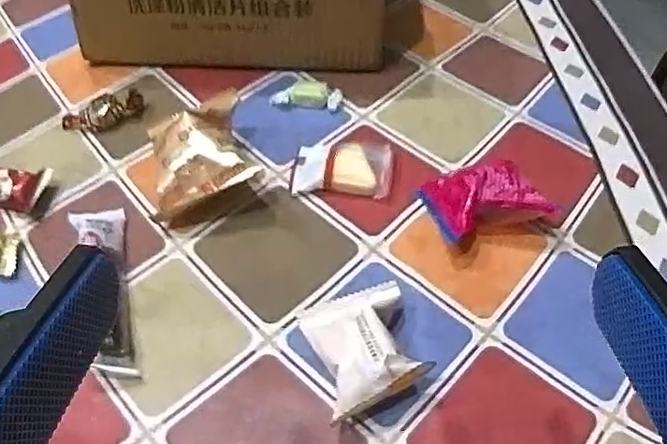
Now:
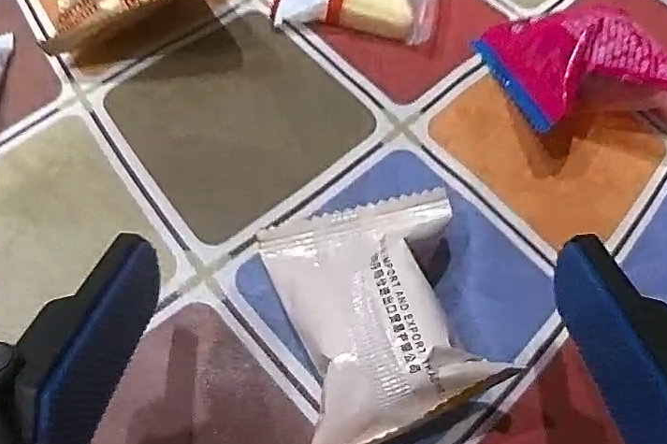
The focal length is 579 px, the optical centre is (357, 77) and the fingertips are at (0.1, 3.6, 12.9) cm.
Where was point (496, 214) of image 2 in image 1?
[432, 294]
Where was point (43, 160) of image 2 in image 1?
[162, 285]
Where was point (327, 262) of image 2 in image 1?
[334, 324]
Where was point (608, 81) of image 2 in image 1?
[495, 208]
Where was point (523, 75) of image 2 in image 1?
[444, 210]
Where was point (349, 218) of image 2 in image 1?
[345, 301]
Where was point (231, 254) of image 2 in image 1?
[282, 327]
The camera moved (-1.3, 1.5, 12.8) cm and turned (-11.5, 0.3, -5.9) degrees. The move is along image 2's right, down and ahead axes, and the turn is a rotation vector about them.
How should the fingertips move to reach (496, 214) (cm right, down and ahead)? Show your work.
In image 1: (432, 294)
Lens distortion: small
Corrected for the turn = (432, 294) rotated by (11.5, -0.3, 5.9) degrees = (409, 175)
Shift in x = 409 - 496 = -87 px
Pixels from centre = 409 - 357 = 52 px
Depth = (focal length × move right - pixels from centre × move ahead) / shift = (579 × (-1.3) - 52 × 12.8) / (-87) = (-752.7 - 665.6) / (-87) = -1418.3 / (-87) = 16.3 cm
Right of the camera ≈ 4.1 cm
Down from the camera ≈ 4.0 cm
Offset = (right, down, depth) - fingertips = (4.1, 4.0, 16.3) - (0.1, 3.6, 12.9) = (4.0, 0.4, 3.4) cm
If I closed now, would that point be between the fingertips? no
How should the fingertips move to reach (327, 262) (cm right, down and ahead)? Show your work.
In image 1: (334, 324)
Lens distortion: too large to triangulate
Estimated depth ≈ 12.7 cm
Right of the camera = (x - centre x) × depth / focal length = (327 - 357) × 12.7 / 579 = -0.7 cm
Down from the camera = (y - centre y) × depth / focal length = (262 - 77) × 12.7 / 579 = 4.1 cm
Offset = (right, down, depth) - fingertips = (-0.7, 4.1, 12.7) - (0.1, 3.6, 12.9) = (-0.8, 0.5, -0.2) cm
If I closed now, would that point be between the fingertips? yes
